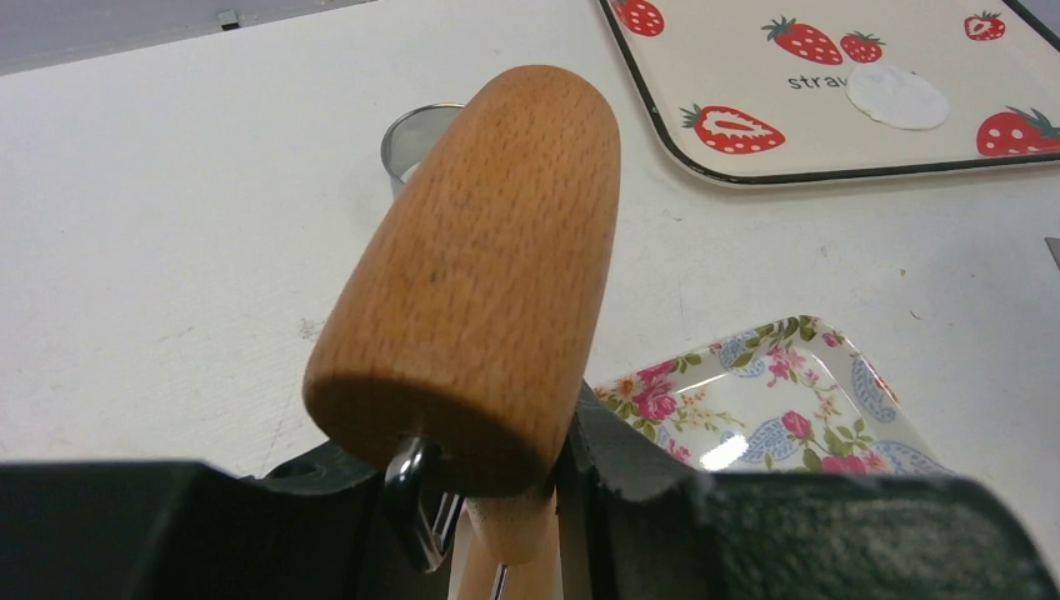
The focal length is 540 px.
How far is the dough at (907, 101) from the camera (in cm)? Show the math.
Real size ≈ 7.2 cm
Edge pixels: (847, 79), (947, 116)
Size in the image = √((947 − 847)² + (116 − 79)²) = 107 px
Depth = focal length × real size ÷ size in the image = 540 × 7.2 ÷ 107 = 36.3 cm
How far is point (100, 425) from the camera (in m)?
0.23
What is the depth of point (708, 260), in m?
0.30
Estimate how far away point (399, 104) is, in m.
0.35
